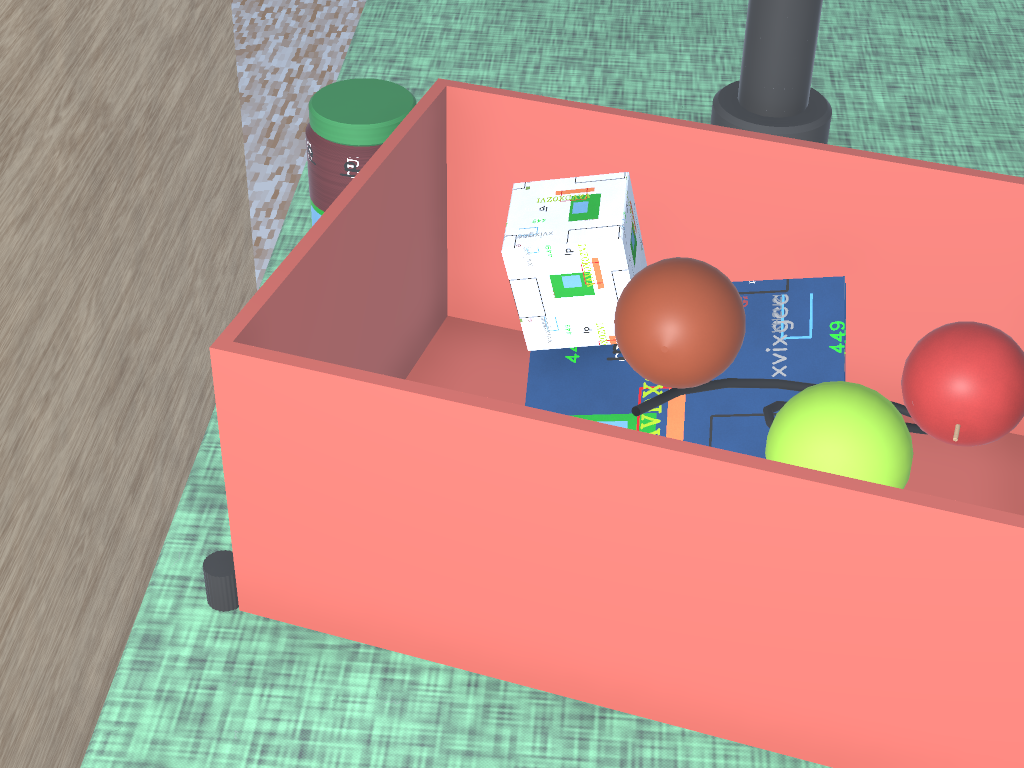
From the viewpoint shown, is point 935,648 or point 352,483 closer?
point 935,648

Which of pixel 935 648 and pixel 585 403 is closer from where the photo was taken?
pixel 935 648

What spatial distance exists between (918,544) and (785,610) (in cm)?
7.5

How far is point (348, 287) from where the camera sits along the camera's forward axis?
0.886 meters

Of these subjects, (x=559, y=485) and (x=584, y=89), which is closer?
(x=559, y=485)

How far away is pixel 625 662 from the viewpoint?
0.781 m

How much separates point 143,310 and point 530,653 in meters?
1.311

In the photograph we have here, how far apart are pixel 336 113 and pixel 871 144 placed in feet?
1.592

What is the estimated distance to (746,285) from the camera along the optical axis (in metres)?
0.932

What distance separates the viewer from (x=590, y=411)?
3.029ft

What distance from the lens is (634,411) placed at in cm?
80.5

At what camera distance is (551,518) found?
2.438ft

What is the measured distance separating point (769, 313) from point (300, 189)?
17.00 inches

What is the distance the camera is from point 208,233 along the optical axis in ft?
7.571

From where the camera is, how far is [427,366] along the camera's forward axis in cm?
102.6

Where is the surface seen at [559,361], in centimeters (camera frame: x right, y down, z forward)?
(2.8, -1.3, 94.3)

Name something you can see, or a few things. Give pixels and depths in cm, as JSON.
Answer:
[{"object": "cap", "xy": [220, 581], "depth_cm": 83.9}, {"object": "box", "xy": [571, 257], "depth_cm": 88.0}]

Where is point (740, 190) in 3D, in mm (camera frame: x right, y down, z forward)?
(134, -113, 948)
